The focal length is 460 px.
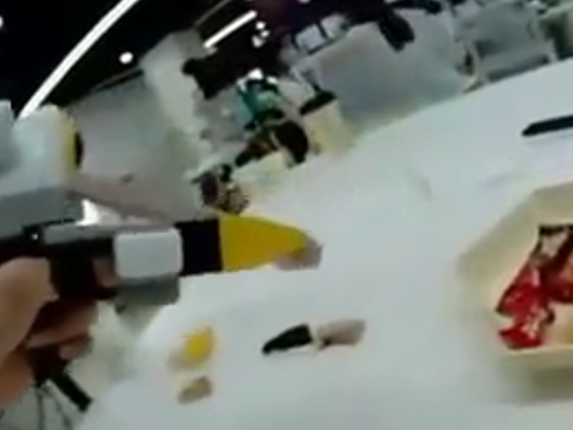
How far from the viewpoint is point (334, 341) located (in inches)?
14.75

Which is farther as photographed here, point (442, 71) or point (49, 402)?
point (442, 71)

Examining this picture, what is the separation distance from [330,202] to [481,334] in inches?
19.41

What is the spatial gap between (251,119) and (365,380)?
3.81m

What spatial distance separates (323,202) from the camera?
2.566 ft

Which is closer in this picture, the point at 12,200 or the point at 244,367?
the point at 12,200

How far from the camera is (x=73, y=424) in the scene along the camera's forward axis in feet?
1.84

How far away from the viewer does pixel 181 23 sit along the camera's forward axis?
17.261 feet

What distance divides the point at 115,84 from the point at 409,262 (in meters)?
5.58

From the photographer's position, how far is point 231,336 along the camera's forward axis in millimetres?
508

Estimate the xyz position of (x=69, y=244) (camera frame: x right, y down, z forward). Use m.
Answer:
(-0.100, 0.009, 0.198)

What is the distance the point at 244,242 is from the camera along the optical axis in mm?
229

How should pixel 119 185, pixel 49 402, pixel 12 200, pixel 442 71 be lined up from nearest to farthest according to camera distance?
pixel 12 200
pixel 119 185
pixel 49 402
pixel 442 71

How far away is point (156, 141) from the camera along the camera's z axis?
17.574 ft

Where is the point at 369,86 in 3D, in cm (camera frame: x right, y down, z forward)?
(26.3, -43.8, 150.2)

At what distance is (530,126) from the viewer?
22.19 inches

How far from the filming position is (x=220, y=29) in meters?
5.20

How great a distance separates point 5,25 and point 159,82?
2299 mm

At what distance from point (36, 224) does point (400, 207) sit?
453 mm

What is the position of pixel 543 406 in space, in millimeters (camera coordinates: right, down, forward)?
(135, 97, 202)

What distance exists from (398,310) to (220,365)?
0.662 ft

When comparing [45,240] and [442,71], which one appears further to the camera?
[442,71]

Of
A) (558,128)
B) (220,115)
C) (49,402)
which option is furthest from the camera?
(220,115)
